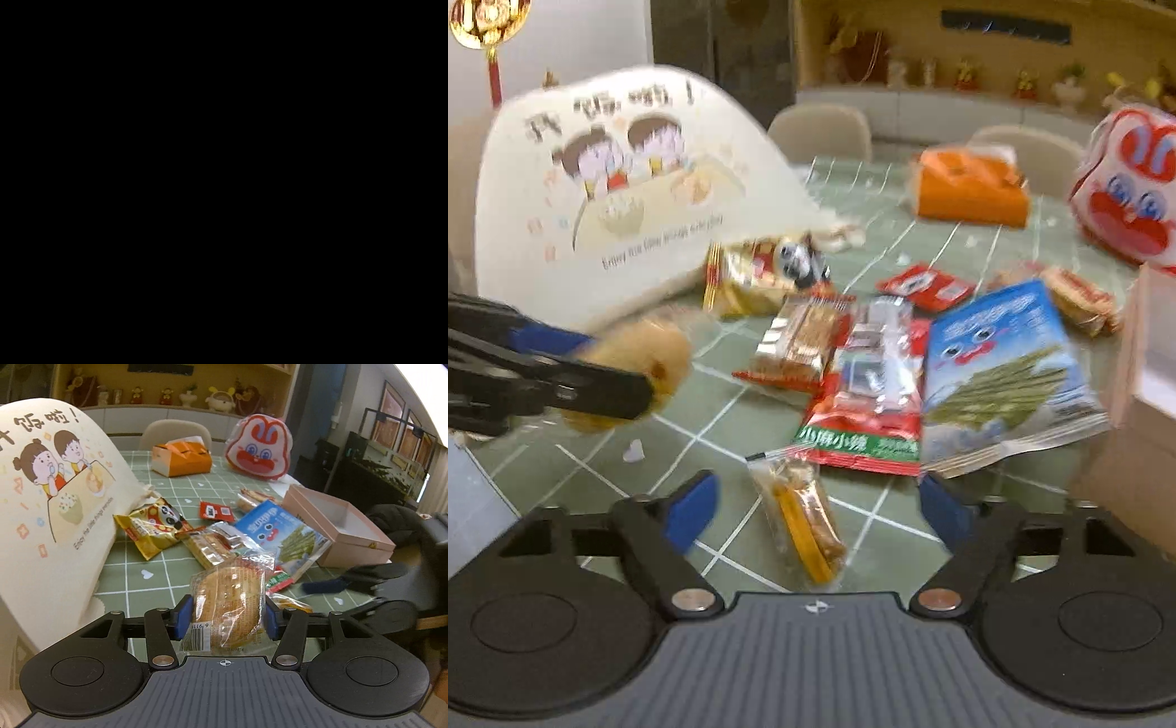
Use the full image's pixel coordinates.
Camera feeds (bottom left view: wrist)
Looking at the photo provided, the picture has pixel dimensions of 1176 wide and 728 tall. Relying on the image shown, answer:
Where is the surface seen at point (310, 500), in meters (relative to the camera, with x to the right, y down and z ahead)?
(0.202, -0.114, 0.454)

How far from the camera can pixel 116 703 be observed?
3.8 cm

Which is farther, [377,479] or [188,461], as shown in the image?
[377,479]

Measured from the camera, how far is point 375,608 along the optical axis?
13.4cm

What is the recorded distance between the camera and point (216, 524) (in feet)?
1.05

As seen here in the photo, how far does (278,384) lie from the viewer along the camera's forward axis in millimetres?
1227

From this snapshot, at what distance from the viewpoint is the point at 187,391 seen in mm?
1197

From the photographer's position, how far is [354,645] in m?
0.06

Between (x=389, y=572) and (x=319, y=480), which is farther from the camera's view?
(x=319, y=480)

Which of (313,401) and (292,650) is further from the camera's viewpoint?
(313,401)

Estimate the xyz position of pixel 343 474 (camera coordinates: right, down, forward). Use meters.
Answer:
(1.333, -0.832, 1.979)

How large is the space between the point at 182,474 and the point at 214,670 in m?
0.53

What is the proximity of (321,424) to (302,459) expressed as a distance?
629 mm

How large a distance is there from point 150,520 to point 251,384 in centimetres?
166.6

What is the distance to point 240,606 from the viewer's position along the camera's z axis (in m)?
0.13

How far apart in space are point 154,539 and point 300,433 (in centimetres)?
314.3

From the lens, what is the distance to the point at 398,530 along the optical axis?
1.919 ft
